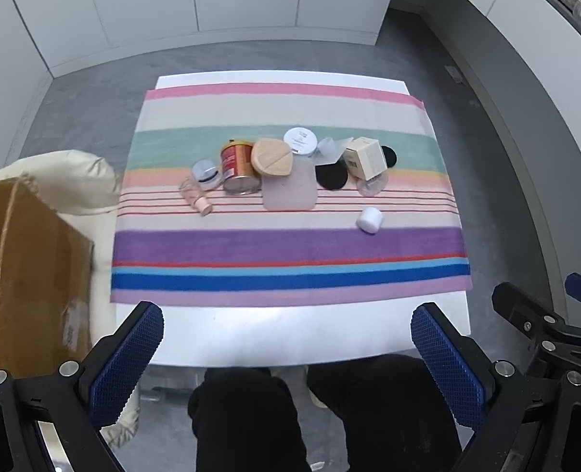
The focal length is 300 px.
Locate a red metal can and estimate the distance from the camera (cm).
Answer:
(239, 167), 42.1 cm

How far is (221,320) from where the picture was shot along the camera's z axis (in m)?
0.40

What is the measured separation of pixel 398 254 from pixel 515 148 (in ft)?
4.16

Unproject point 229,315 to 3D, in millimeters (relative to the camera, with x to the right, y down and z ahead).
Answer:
(-85, 113, 400)

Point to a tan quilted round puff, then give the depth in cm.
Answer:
(272,156), 43.1 cm

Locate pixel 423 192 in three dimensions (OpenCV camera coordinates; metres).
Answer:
(0.242, -0.076, 0.494)

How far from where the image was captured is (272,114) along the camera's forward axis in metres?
0.52

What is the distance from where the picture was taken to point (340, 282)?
0.43m

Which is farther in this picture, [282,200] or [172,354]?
[282,200]

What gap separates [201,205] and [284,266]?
154mm

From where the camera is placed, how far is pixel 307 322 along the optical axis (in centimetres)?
40.7

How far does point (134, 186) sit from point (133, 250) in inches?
4.45

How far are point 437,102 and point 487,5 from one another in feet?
2.43

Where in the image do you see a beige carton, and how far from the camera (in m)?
(365, 158), 0.435 m

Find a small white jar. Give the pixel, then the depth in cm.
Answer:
(369, 220), 44.5 cm

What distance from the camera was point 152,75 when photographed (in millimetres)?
1139

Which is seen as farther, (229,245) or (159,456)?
(159,456)

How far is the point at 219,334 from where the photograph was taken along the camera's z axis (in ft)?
1.28

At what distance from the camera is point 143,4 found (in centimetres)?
89.6

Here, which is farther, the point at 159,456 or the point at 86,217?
the point at 159,456

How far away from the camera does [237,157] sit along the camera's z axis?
16.66 inches
